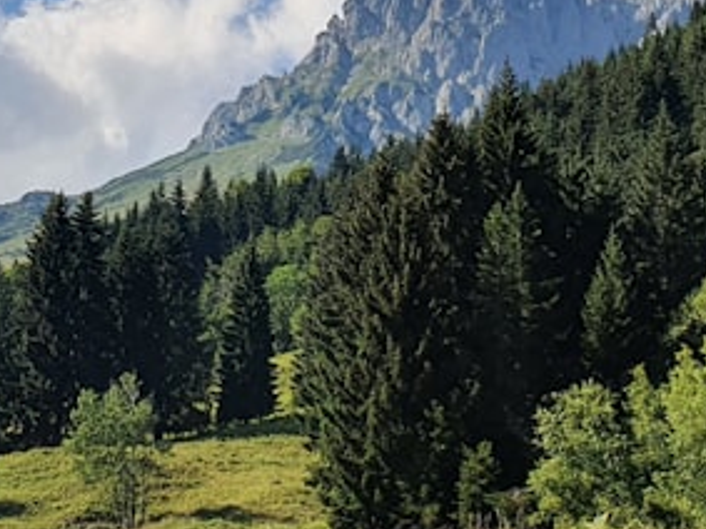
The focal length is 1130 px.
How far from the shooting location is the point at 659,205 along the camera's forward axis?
255ft

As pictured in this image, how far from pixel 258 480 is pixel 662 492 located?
35.4 m

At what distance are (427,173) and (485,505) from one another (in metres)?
23.4

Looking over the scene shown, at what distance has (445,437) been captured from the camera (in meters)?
43.4

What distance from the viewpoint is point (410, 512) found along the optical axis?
42.8 metres

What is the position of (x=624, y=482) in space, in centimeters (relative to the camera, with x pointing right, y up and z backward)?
(769, -641, -3479)

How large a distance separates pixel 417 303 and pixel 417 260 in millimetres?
1672

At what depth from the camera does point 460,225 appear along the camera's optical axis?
5753 centimetres

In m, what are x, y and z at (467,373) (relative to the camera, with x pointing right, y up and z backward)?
(4.22, -4.28, -45.71)

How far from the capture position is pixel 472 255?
56.2 meters

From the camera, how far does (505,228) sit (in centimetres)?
5637

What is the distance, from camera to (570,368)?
5478cm

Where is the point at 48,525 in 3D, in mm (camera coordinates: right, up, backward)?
(-16452, -14002, -58625)

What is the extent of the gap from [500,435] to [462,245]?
11819mm

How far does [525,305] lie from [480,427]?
9.22m

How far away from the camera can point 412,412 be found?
4412cm

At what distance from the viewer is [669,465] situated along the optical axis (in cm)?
3536

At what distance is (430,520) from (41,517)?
90.9 ft
